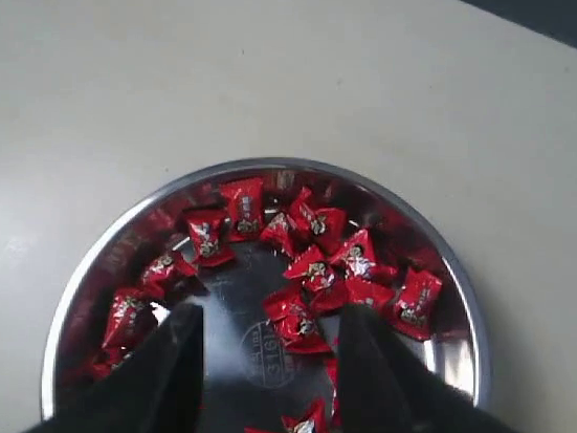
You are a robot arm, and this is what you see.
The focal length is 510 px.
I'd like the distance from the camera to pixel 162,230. 33.4 cm
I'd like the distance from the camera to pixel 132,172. 37.9 cm
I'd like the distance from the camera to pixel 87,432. 6.7 cm
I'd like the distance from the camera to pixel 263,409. 28.9 cm
